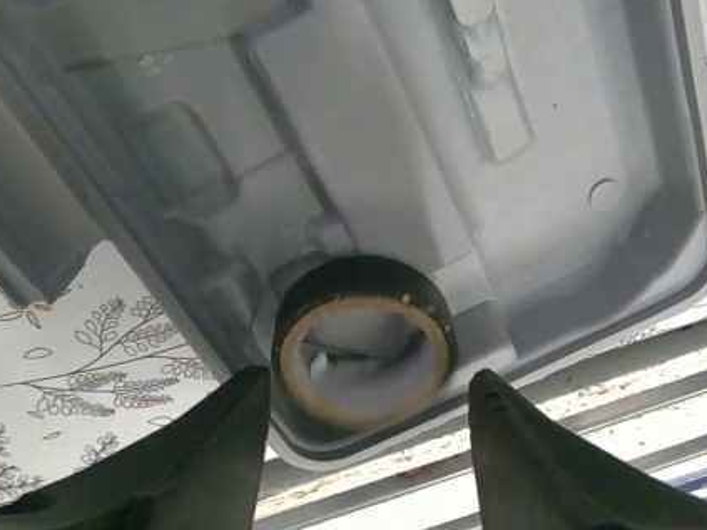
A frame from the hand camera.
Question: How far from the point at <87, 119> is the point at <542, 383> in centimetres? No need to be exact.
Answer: 14 centimeters

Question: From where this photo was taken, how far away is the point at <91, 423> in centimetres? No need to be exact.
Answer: 18 centimeters

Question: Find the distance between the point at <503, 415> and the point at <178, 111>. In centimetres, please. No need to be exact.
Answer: 9 centimeters

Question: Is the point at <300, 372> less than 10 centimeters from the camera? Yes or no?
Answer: No

